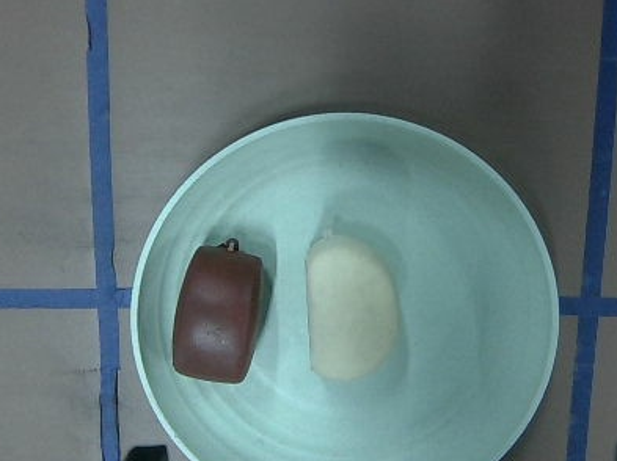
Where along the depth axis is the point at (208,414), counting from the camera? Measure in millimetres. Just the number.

368

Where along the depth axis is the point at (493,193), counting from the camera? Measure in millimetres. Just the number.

329

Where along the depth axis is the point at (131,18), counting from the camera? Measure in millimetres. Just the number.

340

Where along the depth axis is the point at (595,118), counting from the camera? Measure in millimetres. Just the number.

341

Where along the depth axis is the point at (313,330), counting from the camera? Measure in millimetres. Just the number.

328

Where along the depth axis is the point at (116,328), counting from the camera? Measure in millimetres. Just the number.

373

